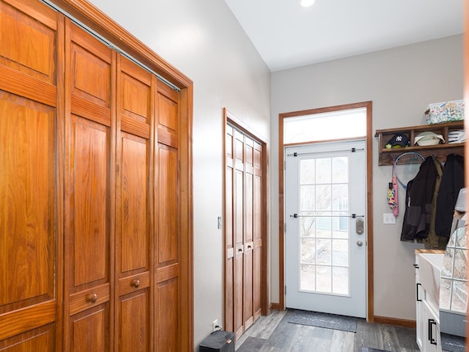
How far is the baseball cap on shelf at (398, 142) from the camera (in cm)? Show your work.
Endpoints: (385, 144), (409, 142)
Actual size: about 26.3 cm
Apparent size = sqrt((409 - 385)^2 + (144 - 142)^2) = 24 px
Focal length: about 320 px
Distance from the camera = focal length * actual size / apparent size = 320 * 26.3 / 24 = 350.7 cm
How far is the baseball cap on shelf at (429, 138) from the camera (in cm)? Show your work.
Endpoints: (414, 139), (443, 137)
Actual size: about 29.6 cm
Apparent size = sqrt((443 - 414)^2 + (139 - 137)^2) = 29 px
Distance from the camera = focal length * actual size / apparent size = 320 * 29.6 / 29 = 326.6 cm
